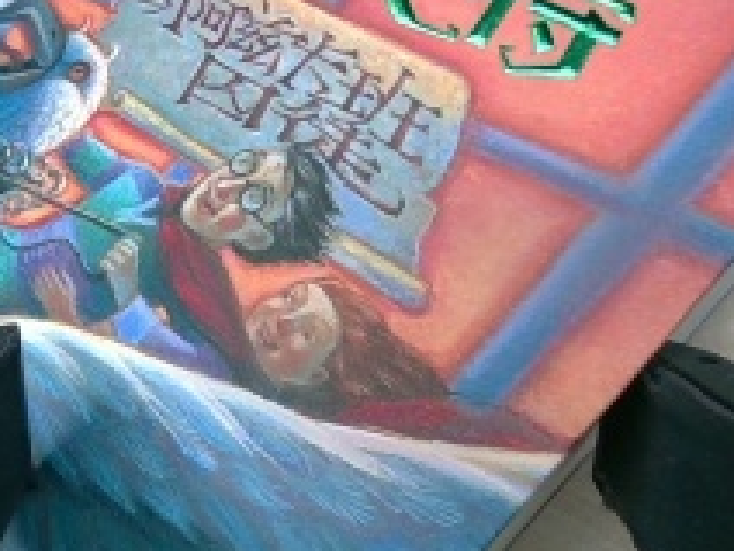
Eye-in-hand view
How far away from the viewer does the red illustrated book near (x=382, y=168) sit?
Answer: 9.4 centimetres
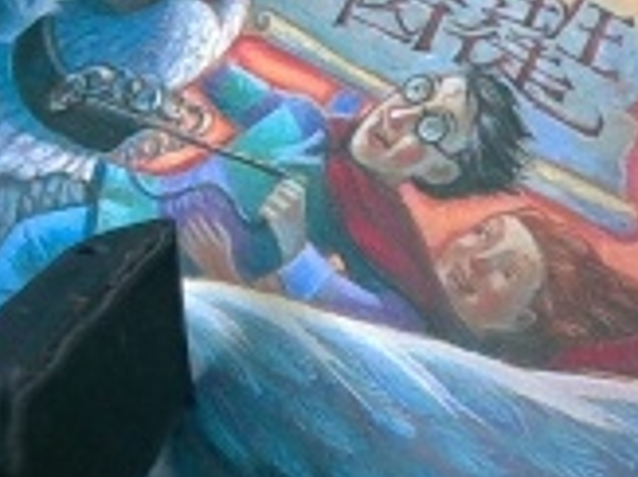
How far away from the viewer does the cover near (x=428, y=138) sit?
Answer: 9.2 centimetres
